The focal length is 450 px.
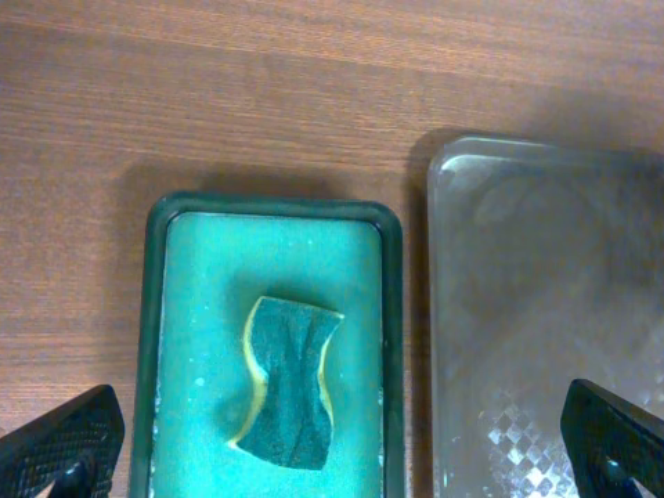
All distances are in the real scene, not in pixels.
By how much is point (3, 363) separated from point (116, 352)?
7.6 cm

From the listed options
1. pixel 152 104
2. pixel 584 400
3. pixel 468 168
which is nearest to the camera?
pixel 584 400

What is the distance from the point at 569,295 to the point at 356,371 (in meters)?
0.215

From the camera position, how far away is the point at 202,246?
359mm

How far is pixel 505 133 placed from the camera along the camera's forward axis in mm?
434

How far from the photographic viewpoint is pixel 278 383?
327 millimetres

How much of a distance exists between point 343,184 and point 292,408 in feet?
0.623

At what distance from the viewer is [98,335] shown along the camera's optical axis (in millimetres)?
339

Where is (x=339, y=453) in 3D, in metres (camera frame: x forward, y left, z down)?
(0.347, -0.006, 0.159)

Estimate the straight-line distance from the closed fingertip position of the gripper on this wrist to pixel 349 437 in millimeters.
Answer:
280

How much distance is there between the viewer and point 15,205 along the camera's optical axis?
348 mm

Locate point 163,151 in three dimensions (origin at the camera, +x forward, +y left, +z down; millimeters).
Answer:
(375, 139, -81)

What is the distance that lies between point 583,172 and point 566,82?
0.327 feet

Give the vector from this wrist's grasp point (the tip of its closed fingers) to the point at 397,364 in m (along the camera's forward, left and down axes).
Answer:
(0.245, -0.048, 0.054)

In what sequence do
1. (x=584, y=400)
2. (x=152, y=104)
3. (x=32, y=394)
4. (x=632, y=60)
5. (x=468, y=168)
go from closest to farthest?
(x=584, y=400), (x=32, y=394), (x=152, y=104), (x=468, y=168), (x=632, y=60)

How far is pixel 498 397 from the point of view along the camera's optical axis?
1.246 ft

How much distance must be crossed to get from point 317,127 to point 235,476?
29.1 cm

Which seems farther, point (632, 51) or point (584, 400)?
point (632, 51)

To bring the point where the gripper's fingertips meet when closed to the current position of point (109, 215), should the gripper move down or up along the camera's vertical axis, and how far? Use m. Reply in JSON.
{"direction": "up", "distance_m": 0.061}

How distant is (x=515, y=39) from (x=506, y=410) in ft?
1.204

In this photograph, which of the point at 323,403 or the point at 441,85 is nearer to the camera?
the point at 323,403

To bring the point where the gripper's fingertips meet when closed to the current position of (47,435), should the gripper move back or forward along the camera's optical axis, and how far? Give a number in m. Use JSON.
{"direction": "back", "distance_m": 0.021}

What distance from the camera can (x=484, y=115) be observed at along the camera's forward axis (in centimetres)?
43.4

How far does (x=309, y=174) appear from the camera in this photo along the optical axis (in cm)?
39.2

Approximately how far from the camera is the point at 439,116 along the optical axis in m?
0.425

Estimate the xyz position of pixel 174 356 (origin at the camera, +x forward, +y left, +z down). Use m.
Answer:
(0.342, 0.118, 0.081)
